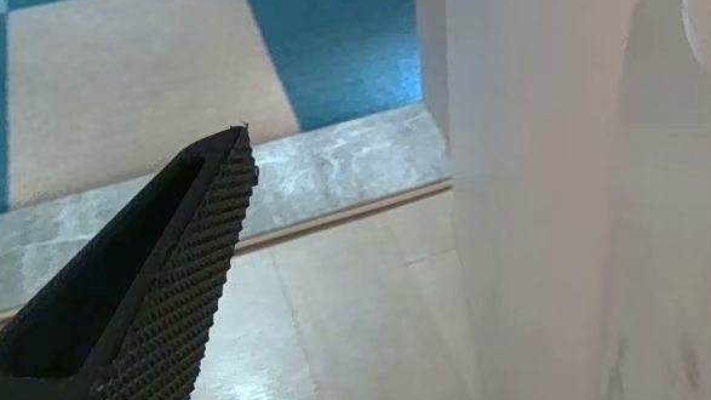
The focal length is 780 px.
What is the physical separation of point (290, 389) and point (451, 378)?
0.24 metres

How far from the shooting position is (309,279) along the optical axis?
131.0cm

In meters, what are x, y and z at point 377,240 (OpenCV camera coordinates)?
(0.042, 0.069, 1.348)

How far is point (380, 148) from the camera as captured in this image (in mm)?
1483

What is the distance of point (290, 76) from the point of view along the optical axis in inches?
66.12

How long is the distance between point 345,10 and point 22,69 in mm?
706

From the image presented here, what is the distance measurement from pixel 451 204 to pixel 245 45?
2.209 ft

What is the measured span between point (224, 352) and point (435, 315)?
0.32 m

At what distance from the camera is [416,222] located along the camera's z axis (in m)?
1.36

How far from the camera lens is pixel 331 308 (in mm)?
1266

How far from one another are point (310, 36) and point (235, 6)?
23.0 centimetres

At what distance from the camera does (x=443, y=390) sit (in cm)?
113.4

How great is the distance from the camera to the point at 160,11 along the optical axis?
1.92m

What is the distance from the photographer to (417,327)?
1217mm

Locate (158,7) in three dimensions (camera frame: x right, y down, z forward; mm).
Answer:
(-451, -450, 1931)

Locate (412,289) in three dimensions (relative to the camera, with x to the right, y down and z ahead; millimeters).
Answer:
(96, 144, 1266)

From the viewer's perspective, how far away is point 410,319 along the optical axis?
4.035 ft
